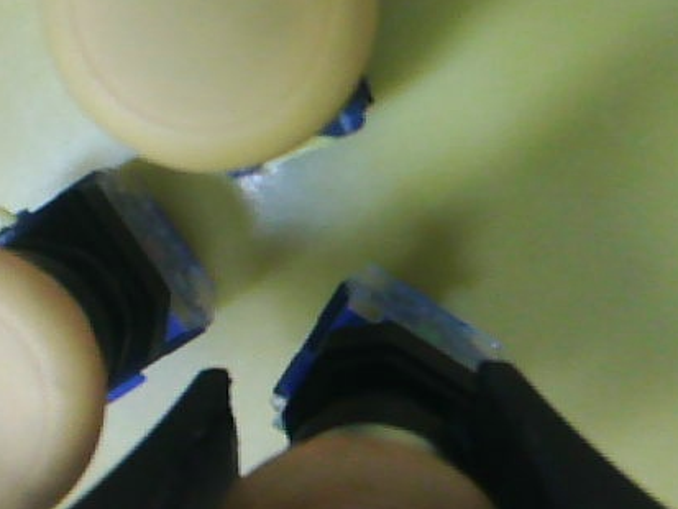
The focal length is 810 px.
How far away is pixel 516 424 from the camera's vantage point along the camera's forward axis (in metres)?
0.095

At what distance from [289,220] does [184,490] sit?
9.2 cm

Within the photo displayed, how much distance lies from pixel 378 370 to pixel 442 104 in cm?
6.7

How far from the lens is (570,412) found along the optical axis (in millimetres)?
177

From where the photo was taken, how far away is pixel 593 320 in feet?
0.568

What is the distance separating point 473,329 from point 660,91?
6.3 cm

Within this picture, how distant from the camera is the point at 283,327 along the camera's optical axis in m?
0.175

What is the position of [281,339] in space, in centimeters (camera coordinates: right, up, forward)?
(-1.2, -1.8, 17.5)

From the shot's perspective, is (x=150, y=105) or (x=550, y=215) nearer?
(x=150, y=105)

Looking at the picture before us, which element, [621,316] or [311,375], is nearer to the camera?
[311,375]

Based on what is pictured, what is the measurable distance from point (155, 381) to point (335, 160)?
62mm

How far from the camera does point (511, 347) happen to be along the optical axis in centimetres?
17.5

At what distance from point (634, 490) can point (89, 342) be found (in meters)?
0.065

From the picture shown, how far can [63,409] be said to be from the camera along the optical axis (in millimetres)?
101

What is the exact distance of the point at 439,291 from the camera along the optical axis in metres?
0.173

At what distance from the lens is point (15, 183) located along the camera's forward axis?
0.171 m

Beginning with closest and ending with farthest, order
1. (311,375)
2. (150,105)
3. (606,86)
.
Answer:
(150,105)
(311,375)
(606,86)

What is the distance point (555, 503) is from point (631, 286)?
102 millimetres

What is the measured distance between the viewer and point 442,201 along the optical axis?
0.169m

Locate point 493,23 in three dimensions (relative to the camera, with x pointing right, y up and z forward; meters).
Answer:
(0.032, 0.047, 0.163)

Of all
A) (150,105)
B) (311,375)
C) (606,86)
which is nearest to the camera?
(150,105)

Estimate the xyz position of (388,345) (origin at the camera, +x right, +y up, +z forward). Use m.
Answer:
(0.008, -0.014, 0.127)

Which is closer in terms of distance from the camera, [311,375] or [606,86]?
[311,375]
